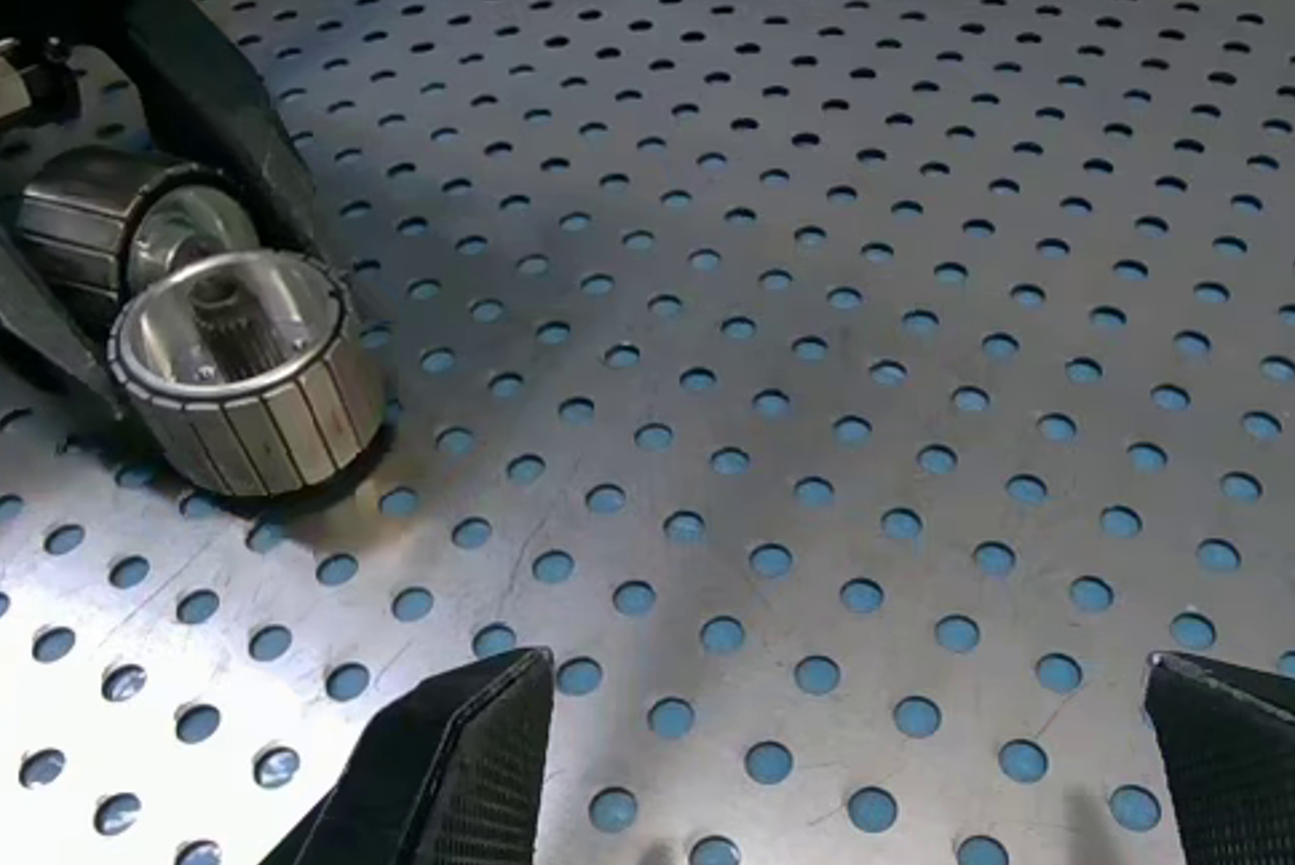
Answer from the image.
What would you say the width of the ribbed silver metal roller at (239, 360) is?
3.7 centimetres
